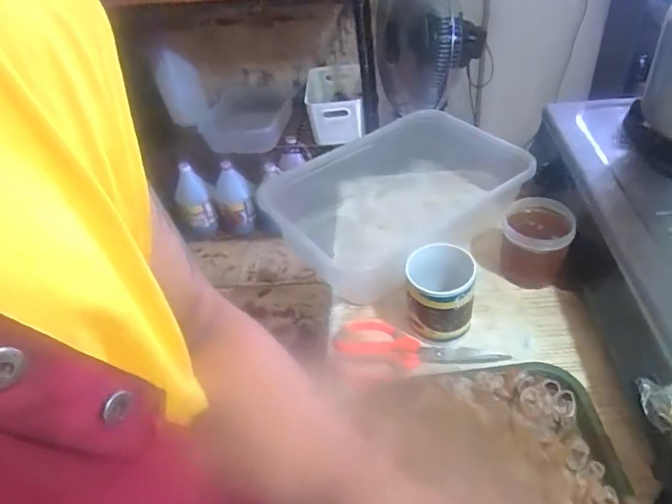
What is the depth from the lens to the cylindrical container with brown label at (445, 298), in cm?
57.3
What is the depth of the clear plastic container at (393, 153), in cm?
73.6
